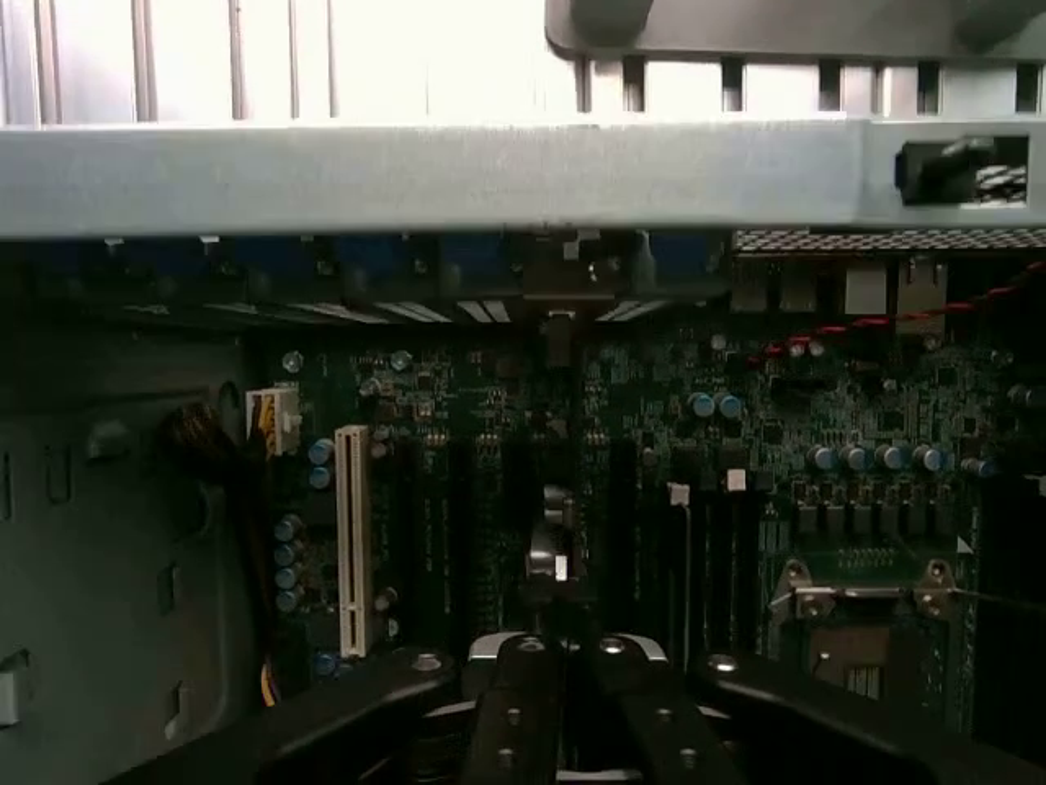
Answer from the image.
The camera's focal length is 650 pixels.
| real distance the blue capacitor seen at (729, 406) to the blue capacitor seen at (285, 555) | 7 inches |
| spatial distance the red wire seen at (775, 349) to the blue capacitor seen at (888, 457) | 3 inches |
